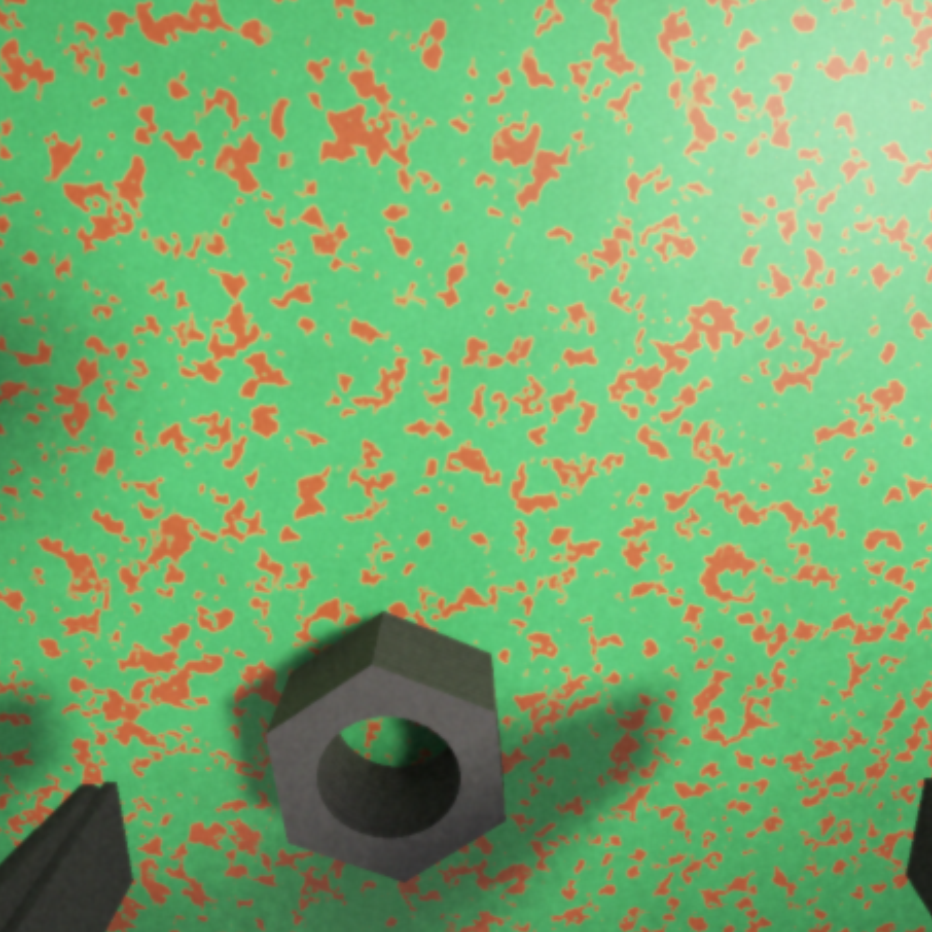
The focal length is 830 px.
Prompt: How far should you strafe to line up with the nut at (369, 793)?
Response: left 28 millimeters

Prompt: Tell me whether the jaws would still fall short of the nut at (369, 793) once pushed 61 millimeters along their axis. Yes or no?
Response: no

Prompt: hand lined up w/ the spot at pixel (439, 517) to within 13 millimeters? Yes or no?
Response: no

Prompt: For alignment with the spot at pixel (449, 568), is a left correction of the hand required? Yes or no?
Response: yes

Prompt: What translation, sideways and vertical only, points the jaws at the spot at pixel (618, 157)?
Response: right 16 millimeters, up 88 millimeters

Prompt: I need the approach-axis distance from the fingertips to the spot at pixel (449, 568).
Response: ~48 millimeters

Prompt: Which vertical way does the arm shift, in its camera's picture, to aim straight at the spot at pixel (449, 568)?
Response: up

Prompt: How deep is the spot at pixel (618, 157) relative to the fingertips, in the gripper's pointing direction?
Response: ~50 millimeters

